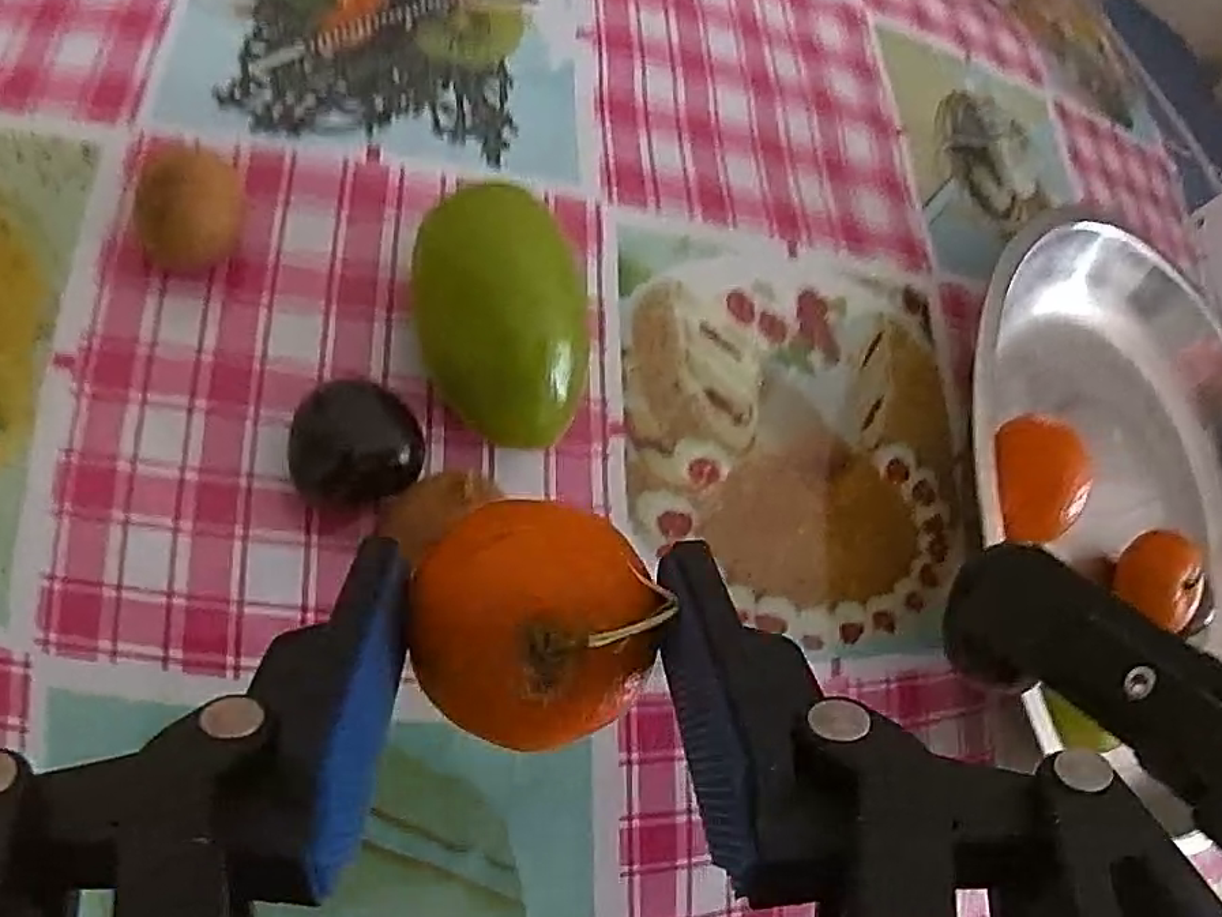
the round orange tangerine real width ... 3.5 cm
